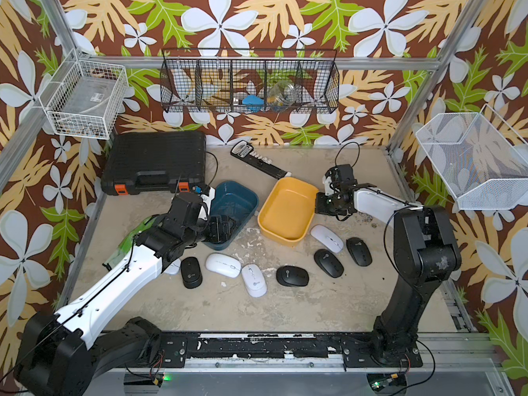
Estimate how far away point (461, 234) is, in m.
0.874
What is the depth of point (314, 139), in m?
1.248
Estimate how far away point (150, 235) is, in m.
0.579
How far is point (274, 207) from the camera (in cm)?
104.2
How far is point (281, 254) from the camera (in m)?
0.939
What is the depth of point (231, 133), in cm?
121.9
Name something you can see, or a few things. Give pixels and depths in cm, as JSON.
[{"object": "blue lid in basket", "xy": [254, 103], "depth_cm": 95.4}, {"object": "white mesh basket", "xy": [476, 157], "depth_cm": 82.1}, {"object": "black tool case", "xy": [142, 161], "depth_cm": 108.9}, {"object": "clear glass jar", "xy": [281, 97], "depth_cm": 89.1}, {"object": "black base rail", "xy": [355, 350], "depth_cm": 75.2}, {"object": "black wire basket", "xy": [220, 80], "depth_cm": 98.8}]
